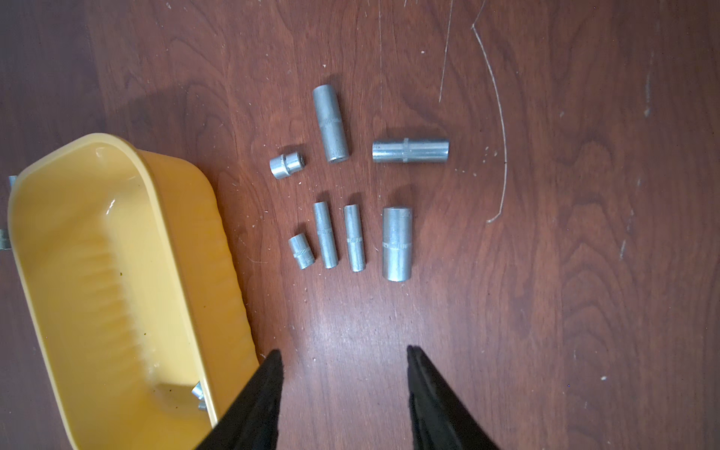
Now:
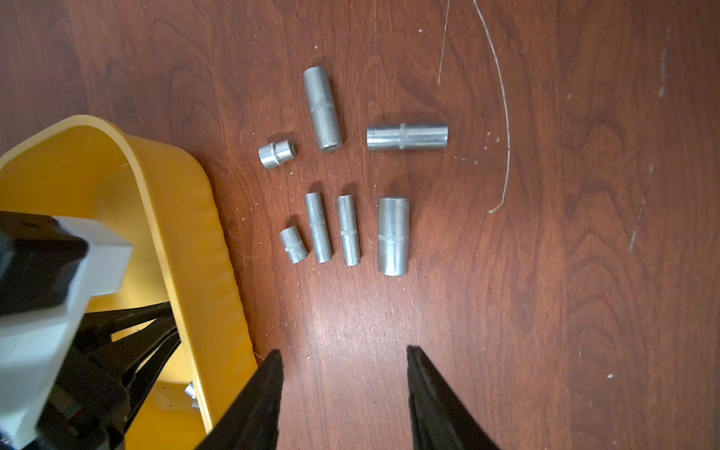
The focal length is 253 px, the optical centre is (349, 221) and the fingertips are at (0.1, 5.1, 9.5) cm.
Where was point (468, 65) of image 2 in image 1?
[467, 84]
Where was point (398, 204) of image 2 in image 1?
[402, 213]
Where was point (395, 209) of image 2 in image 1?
[399, 219]
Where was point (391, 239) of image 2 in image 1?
[395, 247]
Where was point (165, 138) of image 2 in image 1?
[179, 150]
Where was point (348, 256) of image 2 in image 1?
[354, 262]
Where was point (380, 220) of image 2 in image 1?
[384, 229]
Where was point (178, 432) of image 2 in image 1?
[183, 434]
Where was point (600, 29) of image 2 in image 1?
[590, 54]
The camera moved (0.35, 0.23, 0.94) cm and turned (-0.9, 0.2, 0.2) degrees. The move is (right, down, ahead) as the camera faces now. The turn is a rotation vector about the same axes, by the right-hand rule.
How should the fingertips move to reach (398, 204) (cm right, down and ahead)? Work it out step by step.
Same point in image 1: (402, 213)
Lens distortion: small
Corrected for the turn = (402, 213) rotated by (0.9, -0.2, -0.2) degrees = (401, 209)
Disparity in y = 209 - 204 = 5 px, too small to triangulate
Depth by eye ≈ 15.0 cm
Right of the camera = (x - centre x) · depth / focal length = (398 - 349) · 15.0 / 253 = 2.9 cm
Down from the camera = (y - centre y) · depth / focal length = (204 - 221) · 15.0 / 253 = -1.0 cm
Offset = (right, down, depth) - fingertips = (2.9, -1.0, 15.0) - (0.1, 5.1, 9.5) = (2.8, -6.1, 5.5) cm
Between the fingers? no
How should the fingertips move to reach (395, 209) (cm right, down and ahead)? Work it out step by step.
Same point in image 1: (399, 219)
Lens distortion: small
Corrected for the turn = (399, 219) rotated by (0.9, -0.2, -0.2) degrees = (398, 215)
Disparity in y = 215 - 209 = 6 px, too small to triangulate
Depth by eye ≈ 15.1 cm
Right of the camera = (x - centre x) · depth / focal length = (395 - 349) · 15.1 / 253 = 2.7 cm
Down from the camera = (y - centre y) · depth / focal length = (209 - 221) · 15.1 / 253 = -0.7 cm
Offset = (right, down, depth) - fingertips = (2.7, -0.7, 15.1) - (0.1, 5.1, 9.5) = (2.6, -5.8, 5.6) cm
Between the fingers? no
